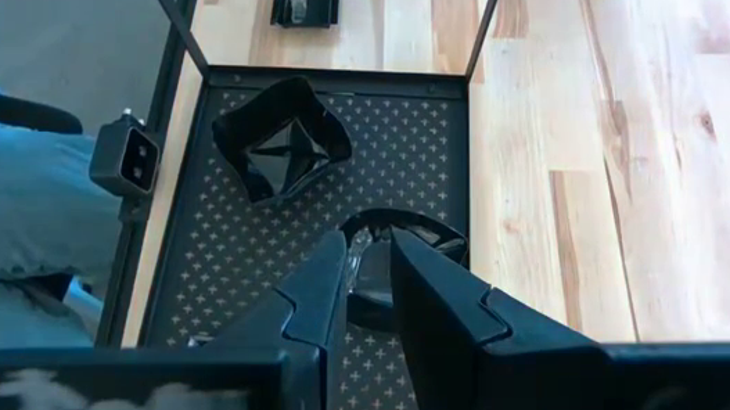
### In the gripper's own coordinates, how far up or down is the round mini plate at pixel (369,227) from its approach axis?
down: 8.9 centimetres

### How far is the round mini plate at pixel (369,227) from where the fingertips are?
21.1 centimetres

